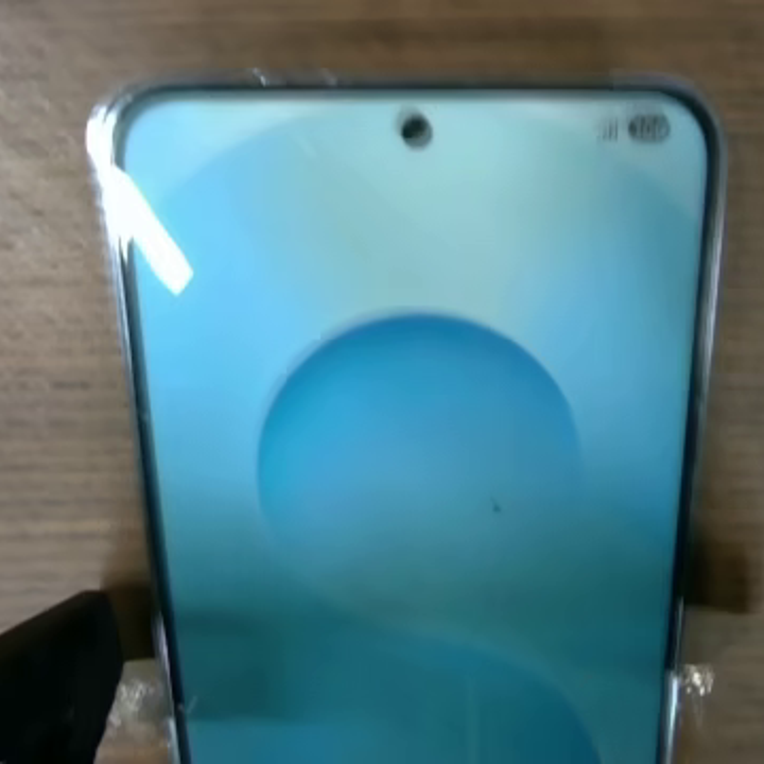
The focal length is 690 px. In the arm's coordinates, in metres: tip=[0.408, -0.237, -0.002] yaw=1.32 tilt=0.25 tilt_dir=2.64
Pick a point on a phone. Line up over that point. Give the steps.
Phone: at (457, 712)
Where the gripper would land: (450, 626)
Offset right in the picture: about 0.000 m
Offset up in the picture: about -0.013 m
Picture right, in the arm's axes = (cos(yaw), sin(yaw)) = (cos(1.32), sin(1.32)) = (0.248, 0.969)
Picture up, in the arm's axes = (-sin(yaw), cos(yaw)) = (-0.969, 0.248)
Move = offset right * picture right + offset up * picture up = 0.000 * (0.248, 0.969) + (-0.013) * (-0.969, 0.248) = (0.013, -0.003) m
New position = tip + move = (0.408, -0.237) + (0.013, -0.003) = (0.421, -0.240) m
Length of the move = sqrt(0.013^2 + (-0.003)^2) = 0.013 m
Lined up to begin with (within 0.02 m)? 0.013 < 0.02, so yes
